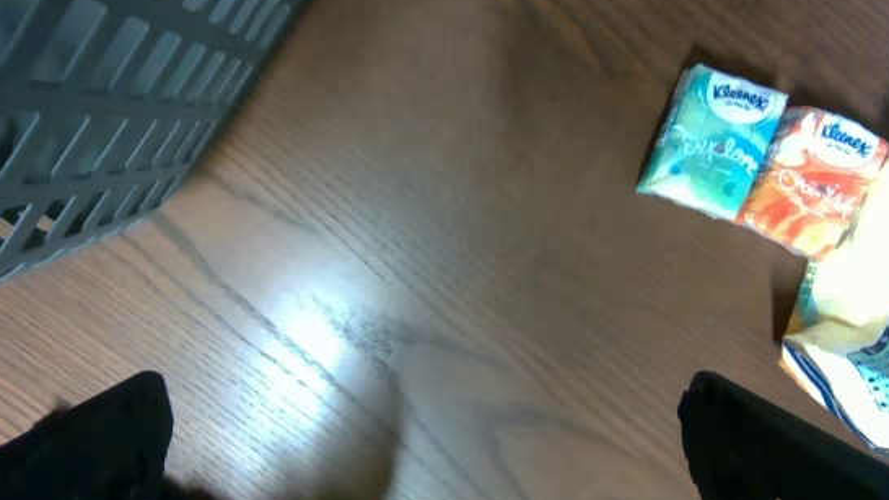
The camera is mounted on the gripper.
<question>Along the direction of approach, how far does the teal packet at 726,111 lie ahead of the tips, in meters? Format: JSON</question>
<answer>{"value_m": 0.208}</answer>
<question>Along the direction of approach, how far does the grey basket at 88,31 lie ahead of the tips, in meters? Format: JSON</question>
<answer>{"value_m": 0.089}</answer>
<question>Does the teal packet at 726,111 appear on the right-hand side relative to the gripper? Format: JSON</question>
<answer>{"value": true}</answer>
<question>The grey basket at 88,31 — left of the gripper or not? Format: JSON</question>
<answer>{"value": true}</answer>
